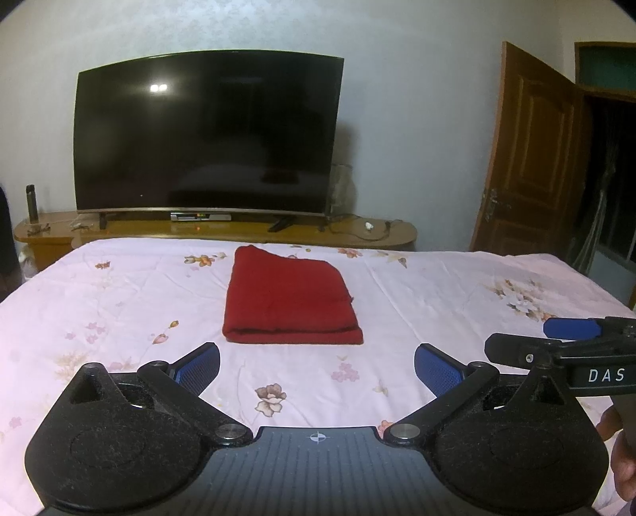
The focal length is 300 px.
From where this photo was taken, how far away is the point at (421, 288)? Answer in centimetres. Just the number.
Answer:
66.6
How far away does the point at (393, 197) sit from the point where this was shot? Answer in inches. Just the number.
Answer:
59.7
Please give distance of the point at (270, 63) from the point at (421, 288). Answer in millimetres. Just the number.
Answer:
974
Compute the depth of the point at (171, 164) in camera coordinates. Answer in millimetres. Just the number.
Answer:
1045
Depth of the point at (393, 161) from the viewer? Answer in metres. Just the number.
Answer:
1.431
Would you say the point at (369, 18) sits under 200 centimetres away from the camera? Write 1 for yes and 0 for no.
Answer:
1
